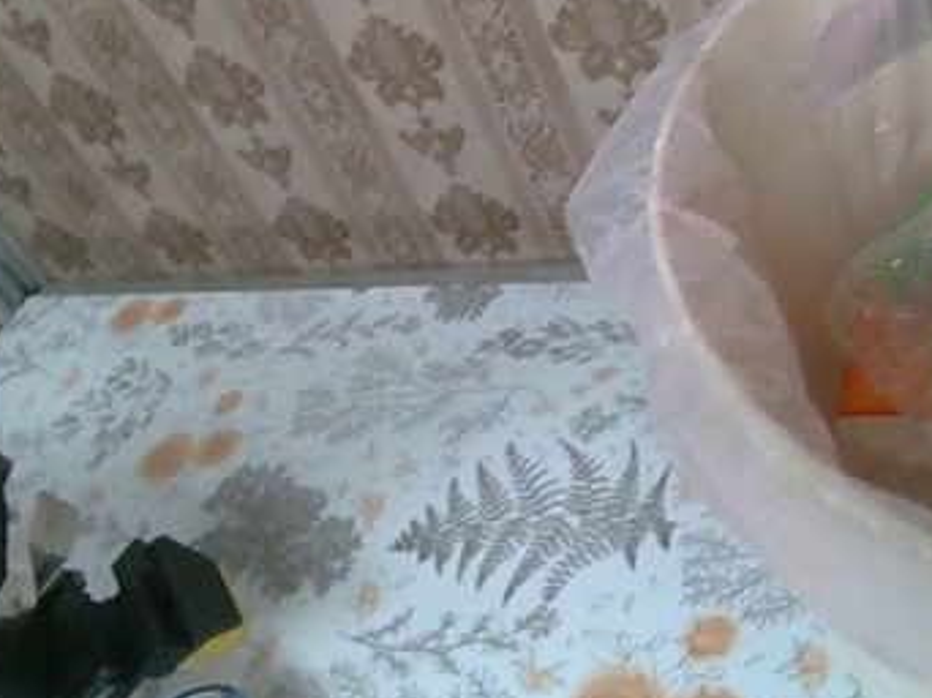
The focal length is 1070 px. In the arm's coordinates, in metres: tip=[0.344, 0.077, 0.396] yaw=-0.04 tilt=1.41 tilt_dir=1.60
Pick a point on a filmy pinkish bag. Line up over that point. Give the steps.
Filmy pinkish bag: at (655, 219)
Where the gripper would land: below the image
Error right in the image ≈ 0.020 m
Error up in the image ≈ 0.143 m
Image right, in the arm's axes = (cos(yaw), sin(yaw)) = (cos(-0.04), sin(-0.04)) = (0.999, -0.040)
Image up, in the arm's axes = (-sin(yaw), cos(yaw)) = (0.040, 0.999)
Move = error right × image right + error up × image up = 0.020 × (0.999, -0.040) + 0.143 × (0.040, 0.999) = (0.026, 0.142) m
Target = tip + move = (0.344, 0.077) + (0.026, 0.142) = (0.370, 0.219) m
Length of the move = √(0.026² + 0.142²) = 0.144 m
Lined up to begin with (within 0.02 m)? 0.144 ≥ 0.02, so no
